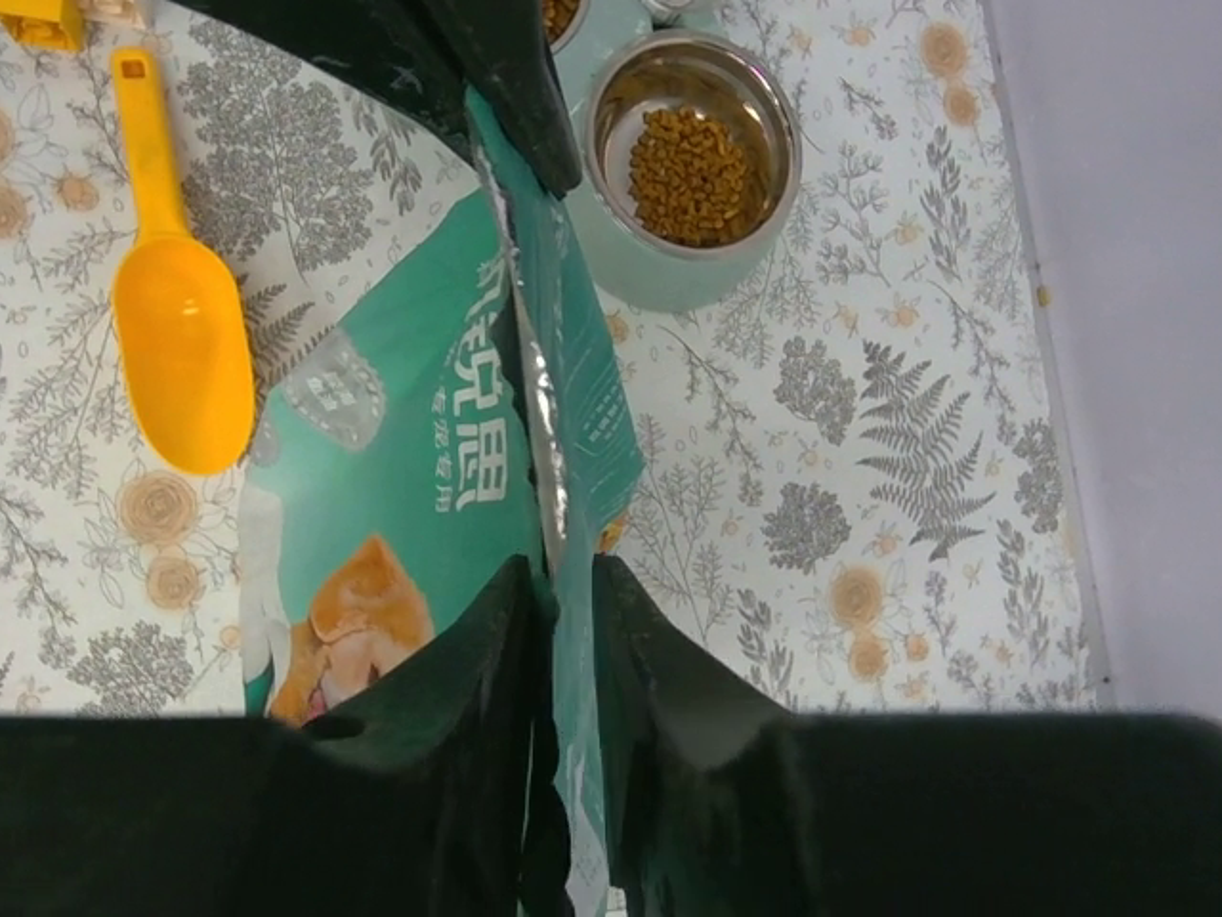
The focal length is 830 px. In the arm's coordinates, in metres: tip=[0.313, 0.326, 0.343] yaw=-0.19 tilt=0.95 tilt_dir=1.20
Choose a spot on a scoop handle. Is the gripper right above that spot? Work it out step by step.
Scoop handle: pixel (136, 75)
Where the gripper would land: (427, 532)
Offset right in the picture ≈ -0.157 m
Offset up in the picture ≈ 0.244 m
Picture right, in the arm's axes = (cos(yaw), sin(yaw)) = (cos(-0.19), sin(-0.19)) = (0.982, -0.189)
Picture up, in the arm's axes = (-sin(yaw), cos(yaw)) = (0.189, 0.982)
Move = offset right × picture right + offset up × picture up = -0.157 × (0.982, -0.189) + 0.244 × (0.189, 0.982) = (-0.108, 0.269) m
Target = tip + move = (0.313, 0.326) + (-0.108, 0.269) = (0.205, 0.595) m
Distance to move = √((-0.108)² + 0.269²) = 0.290 m
Lined up (within 0.02 m)? 0.290 ≥ 0.02, so no
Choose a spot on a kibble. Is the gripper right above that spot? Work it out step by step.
Kibble: pixel (694, 186)
Where the gripper would land: (427, 532)
Offset right in the picture ≈ 0.157 m
Offset up in the picture ≈ 0.209 m
Picture right, in the arm's axes = (cos(yaw), sin(yaw)) = (cos(-0.19), sin(-0.19)) = (0.982, -0.189)
Picture up, in the arm's axes = (-sin(yaw), cos(yaw)) = (0.189, 0.982)
Move = offset right × picture right + offset up × picture up = 0.157 × (0.982, -0.189) + 0.209 × (0.189, 0.982) = (0.194, 0.176) m
Target = tip + move = (0.313, 0.326) + (0.194, 0.176) = (0.507, 0.502) m
Distance to move = √(0.194² + 0.176²) = 0.262 m
Lined up (within 0.02 m)? 0.262 ≥ 0.02, so no
